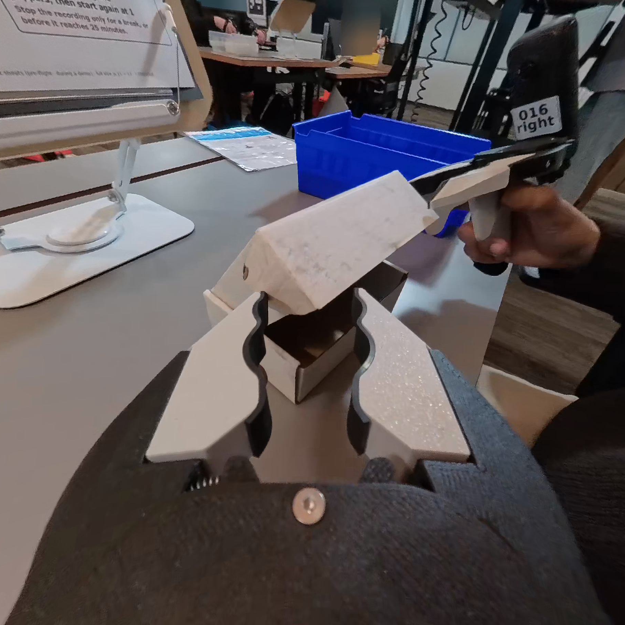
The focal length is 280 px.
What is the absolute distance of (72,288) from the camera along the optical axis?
28.5 centimetres

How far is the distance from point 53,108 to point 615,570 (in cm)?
49.5

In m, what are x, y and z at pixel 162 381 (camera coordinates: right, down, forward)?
(-0.044, 0.020, 0.080)

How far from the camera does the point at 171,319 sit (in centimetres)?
26.8

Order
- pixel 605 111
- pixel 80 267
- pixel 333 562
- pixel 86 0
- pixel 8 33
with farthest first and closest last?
1. pixel 605 111
2. pixel 80 267
3. pixel 86 0
4. pixel 8 33
5. pixel 333 562

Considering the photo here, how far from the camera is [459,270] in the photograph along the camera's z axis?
0.375 metres

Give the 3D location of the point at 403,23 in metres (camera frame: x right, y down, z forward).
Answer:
(1.626, -5.115, 5.003)

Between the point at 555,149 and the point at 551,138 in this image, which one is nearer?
the point at 555,149

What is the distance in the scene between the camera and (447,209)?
0.283m

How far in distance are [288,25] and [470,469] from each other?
9.909 ft

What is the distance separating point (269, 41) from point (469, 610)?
347.2cm

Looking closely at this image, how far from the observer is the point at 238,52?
208.6cm

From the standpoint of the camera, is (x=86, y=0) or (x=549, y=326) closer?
(x=86, y=0)

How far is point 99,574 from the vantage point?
4.2 cm

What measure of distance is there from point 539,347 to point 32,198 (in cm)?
175.0

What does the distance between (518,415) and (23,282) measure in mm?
546

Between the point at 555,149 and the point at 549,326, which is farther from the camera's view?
the point at 549,326

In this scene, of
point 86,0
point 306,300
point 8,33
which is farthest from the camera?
point 86,0

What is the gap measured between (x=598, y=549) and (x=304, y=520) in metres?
0.248

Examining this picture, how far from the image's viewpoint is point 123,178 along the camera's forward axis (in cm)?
35.1

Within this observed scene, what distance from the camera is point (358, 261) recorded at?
0.155 meters

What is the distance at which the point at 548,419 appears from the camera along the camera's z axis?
12.28 inches

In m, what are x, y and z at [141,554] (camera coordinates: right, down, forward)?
(-0.027, 0.039, 0.044)
